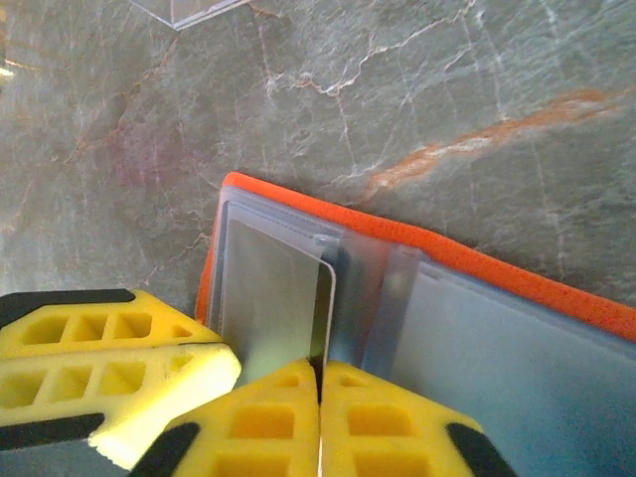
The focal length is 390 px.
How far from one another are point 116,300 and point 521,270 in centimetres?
11.6

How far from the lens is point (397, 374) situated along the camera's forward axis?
0.313ft

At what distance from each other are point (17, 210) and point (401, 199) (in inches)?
12.81

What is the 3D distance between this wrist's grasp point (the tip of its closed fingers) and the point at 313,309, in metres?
0.02

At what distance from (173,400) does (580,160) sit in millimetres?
109

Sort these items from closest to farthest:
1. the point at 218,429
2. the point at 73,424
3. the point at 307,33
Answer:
the point at 218,429, the point at 73,424, the point at 307,33

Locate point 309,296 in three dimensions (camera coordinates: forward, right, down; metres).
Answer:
(0.109, -0.004, 0.017)

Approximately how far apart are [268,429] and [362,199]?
0.194 feet

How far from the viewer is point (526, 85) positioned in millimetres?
78

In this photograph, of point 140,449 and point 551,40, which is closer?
point 551,40

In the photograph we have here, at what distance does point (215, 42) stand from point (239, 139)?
0.125 feet

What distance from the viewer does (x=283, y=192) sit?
0.12 metres

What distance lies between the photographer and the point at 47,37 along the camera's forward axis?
240 millimetres

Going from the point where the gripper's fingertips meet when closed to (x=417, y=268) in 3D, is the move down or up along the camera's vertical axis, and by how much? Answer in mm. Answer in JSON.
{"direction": "up", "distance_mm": 27}

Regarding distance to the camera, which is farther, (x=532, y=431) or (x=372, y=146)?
(x=372, y=146)

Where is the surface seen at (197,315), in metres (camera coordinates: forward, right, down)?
(0.151, -0.048, 0.031)

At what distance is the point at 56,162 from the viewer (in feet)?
0.79

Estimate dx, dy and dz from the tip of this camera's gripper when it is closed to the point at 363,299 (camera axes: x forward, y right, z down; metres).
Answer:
(0.008, 0.010, -0.019)

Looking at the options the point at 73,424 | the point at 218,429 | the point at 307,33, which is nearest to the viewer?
the point at 218,429

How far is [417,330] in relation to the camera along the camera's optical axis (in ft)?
0.30

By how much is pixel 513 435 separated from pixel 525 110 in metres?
0.07

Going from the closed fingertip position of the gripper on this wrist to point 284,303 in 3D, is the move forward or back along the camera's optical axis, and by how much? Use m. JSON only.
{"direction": "forward", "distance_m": 0.023}

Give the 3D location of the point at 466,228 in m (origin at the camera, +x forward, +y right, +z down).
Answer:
(0.087, 0.032, -0.002)

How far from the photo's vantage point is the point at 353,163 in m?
0.10

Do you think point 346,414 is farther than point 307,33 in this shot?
No

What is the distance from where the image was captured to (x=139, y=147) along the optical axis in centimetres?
17.5

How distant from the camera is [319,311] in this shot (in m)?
0.11
